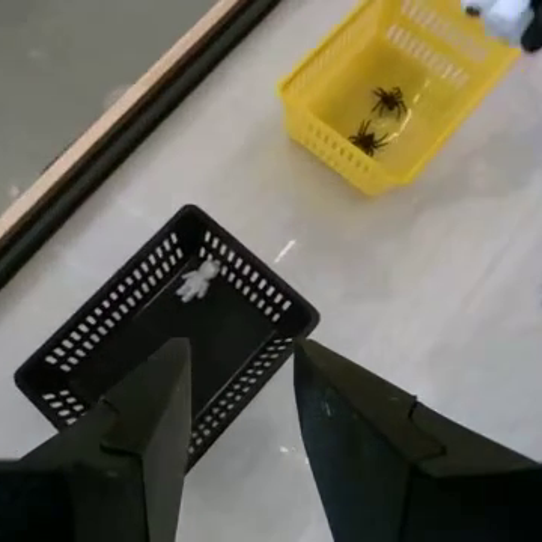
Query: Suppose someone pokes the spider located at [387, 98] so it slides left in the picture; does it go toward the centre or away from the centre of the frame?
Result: Toward the centre.
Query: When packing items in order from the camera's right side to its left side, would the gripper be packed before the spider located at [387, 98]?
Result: No.
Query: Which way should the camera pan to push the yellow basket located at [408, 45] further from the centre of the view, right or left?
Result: Left.
